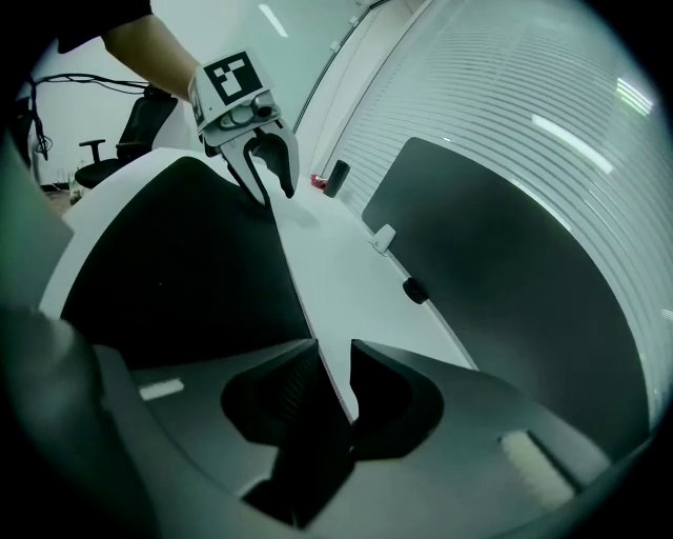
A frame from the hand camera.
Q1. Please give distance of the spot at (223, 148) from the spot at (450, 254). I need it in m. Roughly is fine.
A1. 0.36 m

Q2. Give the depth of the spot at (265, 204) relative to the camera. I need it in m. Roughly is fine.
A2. 0.20 m

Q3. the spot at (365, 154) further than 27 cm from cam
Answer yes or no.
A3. Yes

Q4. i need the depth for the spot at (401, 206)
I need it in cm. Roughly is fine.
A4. 31 cm

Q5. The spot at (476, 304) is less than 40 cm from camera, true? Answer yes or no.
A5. Yes

